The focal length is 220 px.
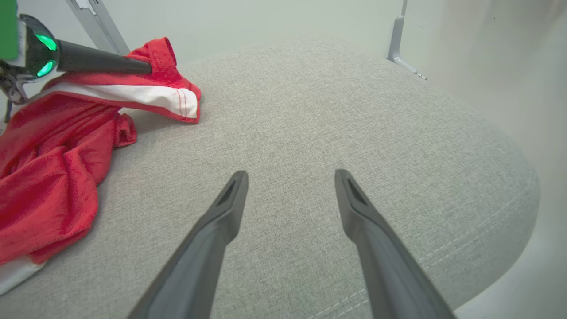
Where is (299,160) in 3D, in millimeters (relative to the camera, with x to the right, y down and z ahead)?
(16, 1, 207)

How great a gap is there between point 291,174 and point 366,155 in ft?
0.242

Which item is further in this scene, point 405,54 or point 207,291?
point 405,54

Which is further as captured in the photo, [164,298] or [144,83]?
[144,83]

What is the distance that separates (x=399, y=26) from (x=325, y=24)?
33.5 centimetres

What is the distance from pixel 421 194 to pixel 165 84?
0.282m

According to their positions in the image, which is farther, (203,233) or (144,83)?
(144,83)

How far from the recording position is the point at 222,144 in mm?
229

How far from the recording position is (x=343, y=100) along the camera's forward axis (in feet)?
0.856

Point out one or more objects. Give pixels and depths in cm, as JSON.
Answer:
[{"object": "metal frame leg", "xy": [398, 40], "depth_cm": 90.2}, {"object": "garment", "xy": [48, 173], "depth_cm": 16.7}]

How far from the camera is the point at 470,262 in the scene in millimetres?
168

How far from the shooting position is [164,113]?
0.244 m

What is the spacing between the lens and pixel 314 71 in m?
0.318

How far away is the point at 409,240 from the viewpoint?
0.164 m

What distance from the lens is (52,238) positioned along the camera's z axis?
0.156 m

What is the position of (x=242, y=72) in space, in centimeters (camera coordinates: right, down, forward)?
(-6.2, -13.4, 33.8)

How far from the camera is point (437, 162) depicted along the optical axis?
0.648 ft
